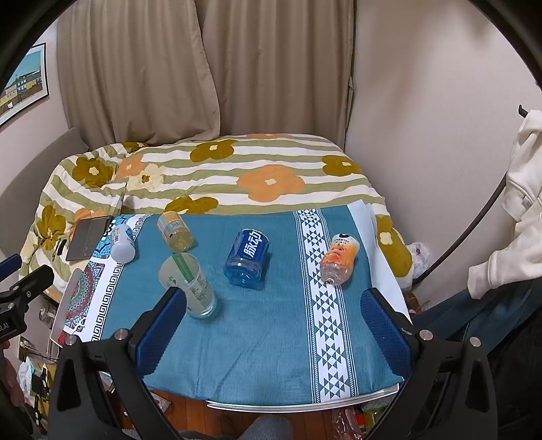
Question: what is distance of the point at (149, 327) to the camera
Answer: 6.8cm

Question: The point at (331, 103) is how far from the point at (294, 375)?
Answer: 155.5cm

Question: How far into the scene is the point at (331, 103), counting from the camera?
Answer: 125.0cm

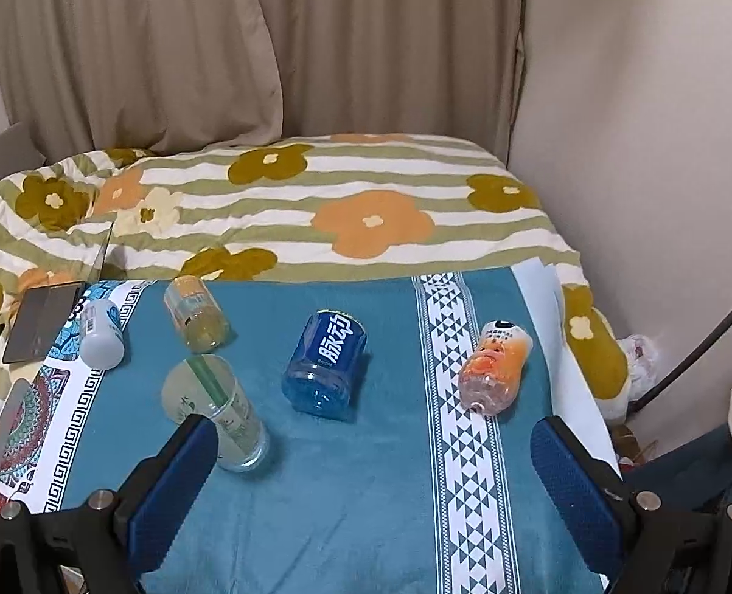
Question: what is distance of the point at (474, 23) to the camera
Answer: 109.5cm

Question: The point at (86, 322) is how far from the point at (611, 114)?
Answer: 116.9cm

Question: How far into the scene is the point at (165, 85), counting from the camera?
Answer: 112.3cm

